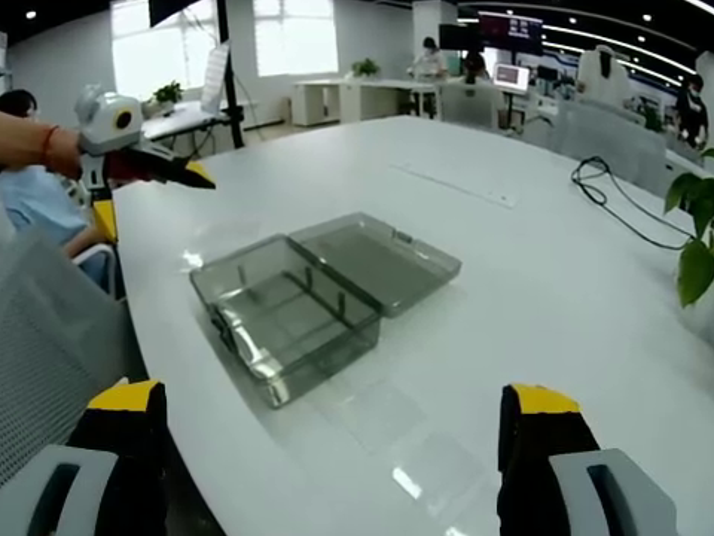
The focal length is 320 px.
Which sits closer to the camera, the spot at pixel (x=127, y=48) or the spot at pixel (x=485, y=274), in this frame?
spot at pixel (x=485, y=274)
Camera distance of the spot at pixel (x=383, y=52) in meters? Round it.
5.4
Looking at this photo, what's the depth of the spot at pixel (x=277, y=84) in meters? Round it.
4.6
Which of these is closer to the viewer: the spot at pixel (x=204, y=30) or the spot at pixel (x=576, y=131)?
spot at pixel (x=576, y=131)
